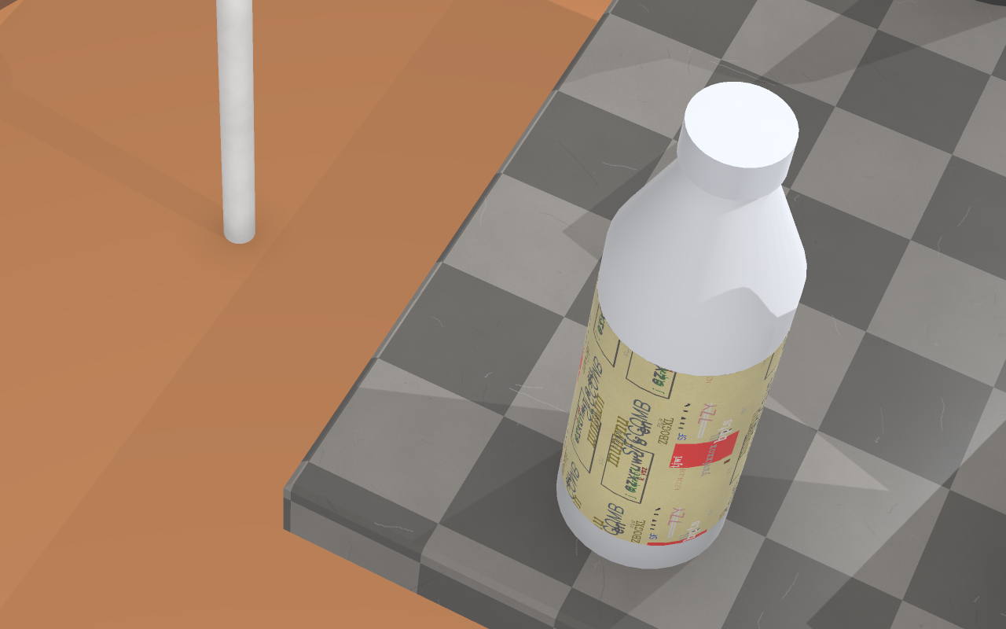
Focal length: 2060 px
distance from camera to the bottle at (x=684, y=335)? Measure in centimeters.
56.3
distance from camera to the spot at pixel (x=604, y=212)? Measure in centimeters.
75.2
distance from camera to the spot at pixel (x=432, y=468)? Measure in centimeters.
67.9
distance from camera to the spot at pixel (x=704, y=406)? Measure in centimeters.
59.0
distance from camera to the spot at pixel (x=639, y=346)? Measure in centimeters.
57.6
